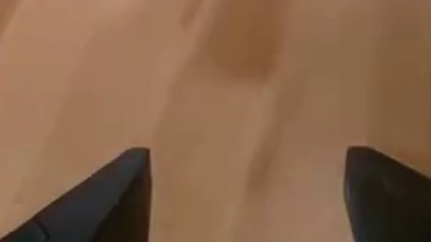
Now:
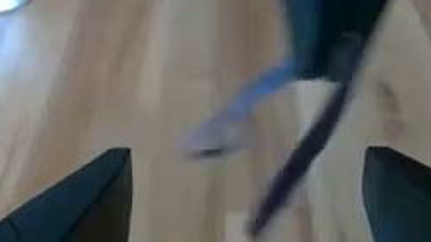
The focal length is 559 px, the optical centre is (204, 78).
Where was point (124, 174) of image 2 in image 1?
on the gripper
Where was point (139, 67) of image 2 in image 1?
out of view
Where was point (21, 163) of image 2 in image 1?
out of view
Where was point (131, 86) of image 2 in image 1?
out of view
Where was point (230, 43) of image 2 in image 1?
out of view
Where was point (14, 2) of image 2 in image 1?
out of view
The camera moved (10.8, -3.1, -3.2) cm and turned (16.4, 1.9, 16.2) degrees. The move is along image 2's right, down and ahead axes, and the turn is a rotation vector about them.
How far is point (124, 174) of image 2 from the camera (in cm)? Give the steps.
Same point in image 1: it moves with the camera, so can't triangulate
Depth by eye ~ 9.4 cm
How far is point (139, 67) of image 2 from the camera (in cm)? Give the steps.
Same point in image 1: out of view, so can't triangulate
Depth by eye ~ 38.5 cm
